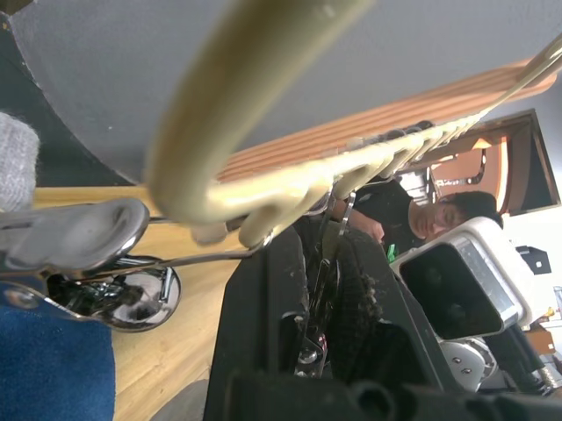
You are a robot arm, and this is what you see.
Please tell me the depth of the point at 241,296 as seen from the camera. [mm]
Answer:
66 mm from the camera.
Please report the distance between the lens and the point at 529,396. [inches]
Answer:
Close to 2.0 in.
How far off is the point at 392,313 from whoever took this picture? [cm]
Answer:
6.3 cm from the camera.
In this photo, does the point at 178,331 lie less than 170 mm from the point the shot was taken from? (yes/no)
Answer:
No.
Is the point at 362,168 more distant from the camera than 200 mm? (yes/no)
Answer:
No.
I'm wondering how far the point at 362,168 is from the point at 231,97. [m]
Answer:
Straight line: 0.040 m.
